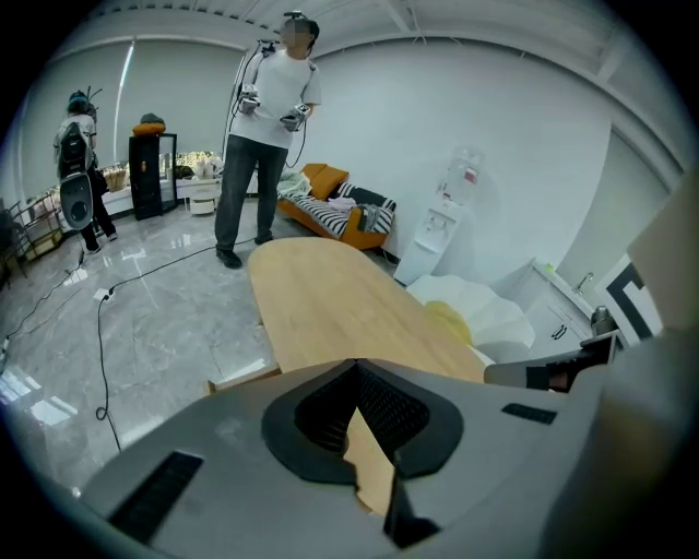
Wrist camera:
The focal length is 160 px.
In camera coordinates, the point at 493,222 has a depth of 3.7 feet.
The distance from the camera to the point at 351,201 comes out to 5.3 feet.
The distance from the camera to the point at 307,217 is 5.1 feet.
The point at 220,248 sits 3.3 feet from the camera.
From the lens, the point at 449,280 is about 3.8 feet away.
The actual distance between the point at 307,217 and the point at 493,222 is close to 5.6 feet.
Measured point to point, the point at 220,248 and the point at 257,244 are 1.3 feet apart.
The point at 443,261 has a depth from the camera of 4.9 feet.
